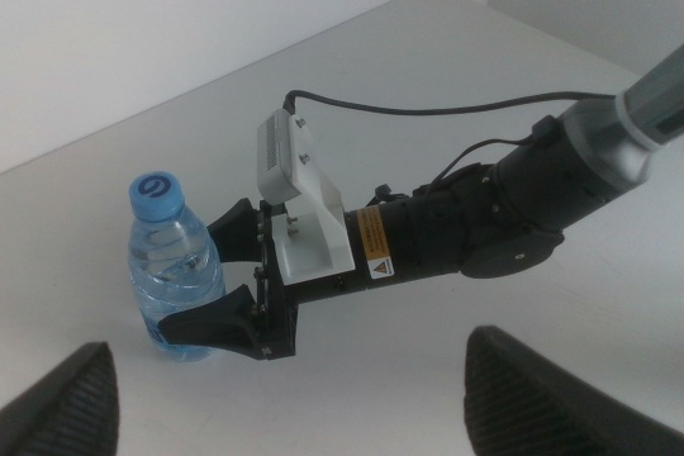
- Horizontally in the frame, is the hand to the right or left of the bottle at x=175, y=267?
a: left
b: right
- b: right
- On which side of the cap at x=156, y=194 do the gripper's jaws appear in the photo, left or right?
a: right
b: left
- a: right
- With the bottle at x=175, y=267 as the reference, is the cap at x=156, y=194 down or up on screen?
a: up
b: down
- a: up
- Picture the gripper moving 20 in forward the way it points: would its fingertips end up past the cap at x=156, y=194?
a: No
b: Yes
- b: Yes
